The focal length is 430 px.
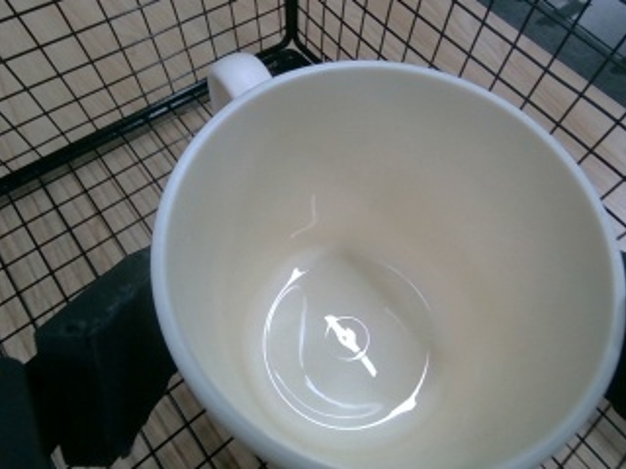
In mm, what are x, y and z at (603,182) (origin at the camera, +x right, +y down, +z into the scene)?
(141, -25, 197)

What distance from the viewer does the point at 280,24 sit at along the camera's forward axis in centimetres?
23.9

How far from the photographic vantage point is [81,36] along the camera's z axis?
23.6 centimetres

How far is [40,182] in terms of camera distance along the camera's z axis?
7.61 inches

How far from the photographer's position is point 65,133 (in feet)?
0.676

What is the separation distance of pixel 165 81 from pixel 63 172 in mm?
69

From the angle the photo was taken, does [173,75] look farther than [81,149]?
Yes

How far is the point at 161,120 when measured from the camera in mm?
209

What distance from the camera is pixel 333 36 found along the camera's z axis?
0.239 m

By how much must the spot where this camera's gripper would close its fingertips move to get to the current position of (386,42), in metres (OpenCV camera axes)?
(0.027, -0.116, 0.127)

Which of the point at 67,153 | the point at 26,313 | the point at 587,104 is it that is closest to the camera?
the point at 26,313

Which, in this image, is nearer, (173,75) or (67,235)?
(67,235)

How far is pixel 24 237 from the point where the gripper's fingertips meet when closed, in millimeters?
151

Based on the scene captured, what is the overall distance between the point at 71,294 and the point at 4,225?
4.6 centimetres

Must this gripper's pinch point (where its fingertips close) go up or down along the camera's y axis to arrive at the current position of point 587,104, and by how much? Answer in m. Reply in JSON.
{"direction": "up", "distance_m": 0.077}

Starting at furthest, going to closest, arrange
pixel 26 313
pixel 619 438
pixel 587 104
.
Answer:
pixel 587 104, pixel 26 313, pixel 619 438

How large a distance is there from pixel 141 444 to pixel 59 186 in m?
0.116

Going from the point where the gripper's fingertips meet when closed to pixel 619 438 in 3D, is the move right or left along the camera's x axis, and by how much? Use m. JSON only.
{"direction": "right", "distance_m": 0.095}

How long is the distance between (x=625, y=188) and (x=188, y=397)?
213mm

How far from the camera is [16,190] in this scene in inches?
7.53

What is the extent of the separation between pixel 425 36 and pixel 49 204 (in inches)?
8.37

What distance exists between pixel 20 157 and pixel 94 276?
0.245 feet

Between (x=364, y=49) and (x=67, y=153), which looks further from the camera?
(x=364, y=49)

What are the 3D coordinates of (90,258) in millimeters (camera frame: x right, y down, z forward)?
(-90, 10, 177)

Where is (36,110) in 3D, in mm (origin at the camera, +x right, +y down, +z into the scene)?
(-135, -61, 214)

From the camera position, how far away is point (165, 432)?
0.147 metres

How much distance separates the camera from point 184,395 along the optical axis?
6.00 inches
